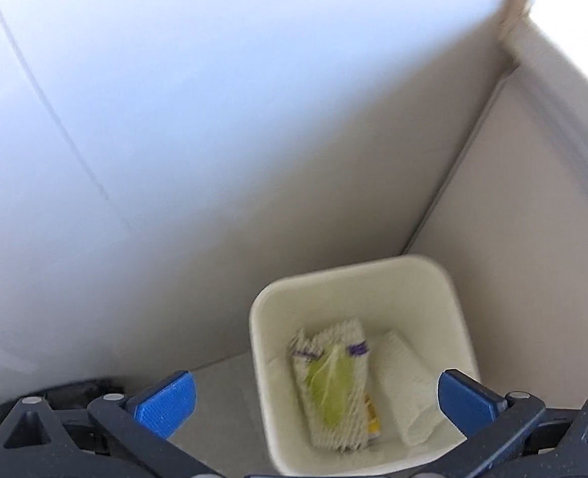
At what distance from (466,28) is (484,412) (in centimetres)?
27.1

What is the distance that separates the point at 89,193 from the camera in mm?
248

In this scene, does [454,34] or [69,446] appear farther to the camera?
[454,34]

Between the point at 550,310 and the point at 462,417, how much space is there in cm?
23.1

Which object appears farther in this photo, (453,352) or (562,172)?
(453,352)

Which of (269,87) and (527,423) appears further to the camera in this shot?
(269,87)

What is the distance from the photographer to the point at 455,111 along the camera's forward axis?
306 mm

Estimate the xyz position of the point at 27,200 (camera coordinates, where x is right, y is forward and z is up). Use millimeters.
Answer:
(-197, 223, 35)

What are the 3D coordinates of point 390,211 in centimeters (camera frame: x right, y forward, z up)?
(11.1, 42.0, 3.4)

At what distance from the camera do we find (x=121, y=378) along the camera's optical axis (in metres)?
0.596

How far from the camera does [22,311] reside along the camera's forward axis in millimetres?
320

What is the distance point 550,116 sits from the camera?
0.662ft

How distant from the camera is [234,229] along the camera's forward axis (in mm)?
356

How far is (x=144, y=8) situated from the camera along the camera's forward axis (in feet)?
0.526

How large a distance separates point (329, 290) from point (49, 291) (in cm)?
28.9

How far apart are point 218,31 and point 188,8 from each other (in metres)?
0.025

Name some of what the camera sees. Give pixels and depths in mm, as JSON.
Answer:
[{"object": "pale cabinet", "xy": [548, 246], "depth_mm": 245}, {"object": "yellow scrap", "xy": [372, 415], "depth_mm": 415}, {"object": "pale green leaf", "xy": [333, 382], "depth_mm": 418}, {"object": "white wall", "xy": [117, 94], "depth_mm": 197}, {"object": "cream bin", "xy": [361, 291], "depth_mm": 380}]

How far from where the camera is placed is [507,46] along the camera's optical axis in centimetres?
22.0
